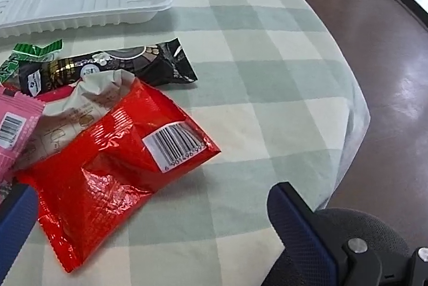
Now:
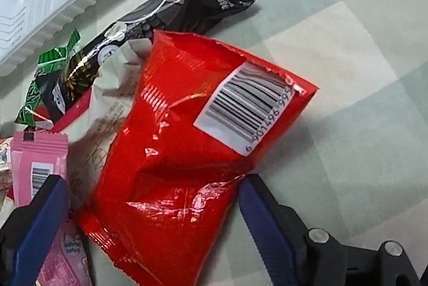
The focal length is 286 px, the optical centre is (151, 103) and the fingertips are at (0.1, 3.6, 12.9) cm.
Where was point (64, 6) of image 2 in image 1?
[55, 18]
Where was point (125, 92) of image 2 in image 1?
[98, 99]
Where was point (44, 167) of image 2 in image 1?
[17, 118]
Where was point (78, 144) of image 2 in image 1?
[48, 118]
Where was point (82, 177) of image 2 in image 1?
[37, 144]
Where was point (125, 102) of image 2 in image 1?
[95, 106]
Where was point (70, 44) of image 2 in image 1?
[48, 48]
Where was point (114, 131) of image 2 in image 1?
[80, 122]
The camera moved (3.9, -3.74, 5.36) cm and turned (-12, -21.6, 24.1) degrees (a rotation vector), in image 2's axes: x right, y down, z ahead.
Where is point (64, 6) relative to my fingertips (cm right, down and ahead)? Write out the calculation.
Match in image 1: (55, 18)
Lens distortion: noticeable, but triangulation still works here
Without the rotation = (55, 18) rotated by (12, 21.6, -24.1) degrees = (122, -16)
Disparity in x = 122 - 64 = 58 px
Pixels from centre = 122 - 151 = -29 px
Depth = (focal length · move right - pixels from centre · move ahead) / disparity = (286 · 3.9 - (-29) · 5.36) / 58 = (1115.4 - (-155.44)) / 58 = 1270.84 / 58 = 21.9 cm
Right of the camera ≈ -7.2 cm
Down from the camera ≈ -8.0 cm
From the fingertips = (right, down, depth) - fingertips = (-7.2, -8.0, 21.9) - (0.1, 3.6, 12.9) = (-7.3, -11.6, 9.0) cm
Would closing now pinch that exact spot? no
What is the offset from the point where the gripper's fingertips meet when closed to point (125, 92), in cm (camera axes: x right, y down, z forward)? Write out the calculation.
Match in image 1: (98, 99)
Lens distortion: small
Without the rotation = (98, 99) rotated by (12, 21.6, -24.1) degrees = (194, 39)
Disparity in x = 194 - 125 = 69 px
Pixels from centre = 194 - 151 = 43 px
Depth = (focal length · move right - pixels from centre · move ahead) / disparity = (286 · 3.9 - 43 · 5.36) / 69 = (1115.4 - 230.48) / 69 = 884.92 / 69 = 12.8 cm
Right of the camera = (x - centre x) · depth / focal length = (125 - 151) · 12.8 / 286 = -1.2 cm
Down from the camera = (y - centre y) · depth / focal length = (92 - 103) · 12.8 / 286 = -0.5 cm
From the fingertips = (right, down, depth) - fingertips = (-1.2, -0.5, 12.8) - (0.1, 3.6, 12.9) = (-1.3, -4.1, -0.1) cm
Would closing now pinch that exact spot? no
